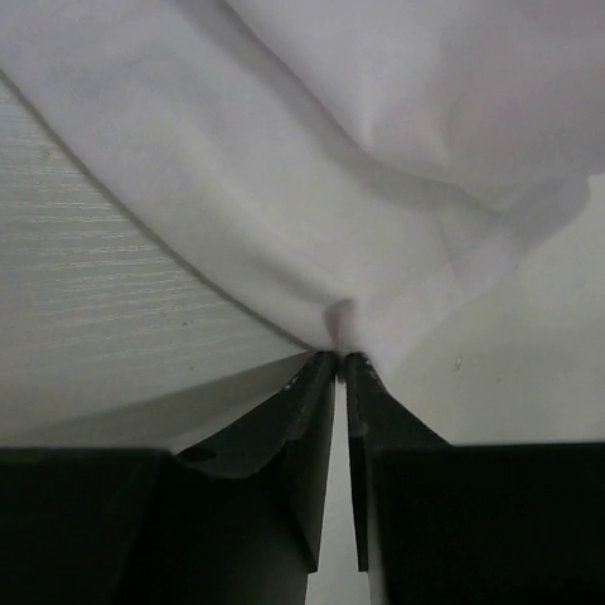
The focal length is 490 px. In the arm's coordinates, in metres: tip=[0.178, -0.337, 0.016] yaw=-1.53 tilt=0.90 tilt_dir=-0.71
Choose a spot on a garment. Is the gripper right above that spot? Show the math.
Garment: at (352, 163)
Where the gripper would land: (327, 360)
Offset right in the picture: about 0.012 m
Offset up in the picture: about 0.060 m
Picture right, in the arm's axes = (cos(yaw), sin(yaw)) = (cos(-1.53), sin(-1.53)) = (0.041, -0.999)
Picture up, in the arm's axes = (-sin(yaw), cos(yaw)) = (0.999, 0.041)
Move = offset right * picture right + offset up * picture up = 0.012 * (0.041, -0.999) + 0.060 * (0.999, 0.041) = (0.060, -0.010) m
New position = tip + move = (0.178, -0.337) + (0.060, -0.010) = (0.238, -0.347) m
Distance to move = sqrt(0.060^2 + (-0.010)^2) = 0.061 m
Lined up (within 0.02 m)? 0.061 >= 0.02, so no
